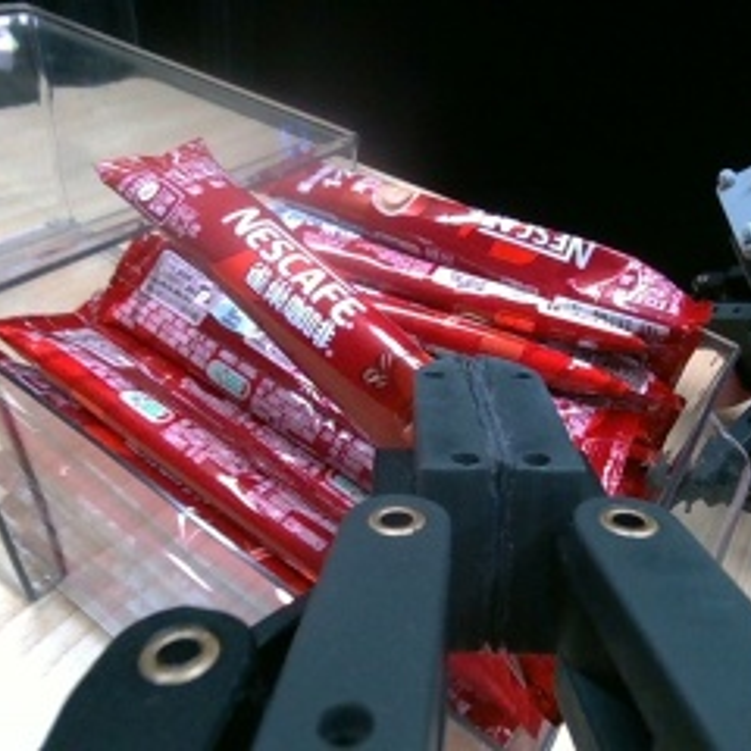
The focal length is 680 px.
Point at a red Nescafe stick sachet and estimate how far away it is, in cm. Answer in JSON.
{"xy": [361, 358], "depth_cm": 11.0}
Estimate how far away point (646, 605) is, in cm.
5.9
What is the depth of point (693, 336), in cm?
18.3
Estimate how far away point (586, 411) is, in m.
0.17
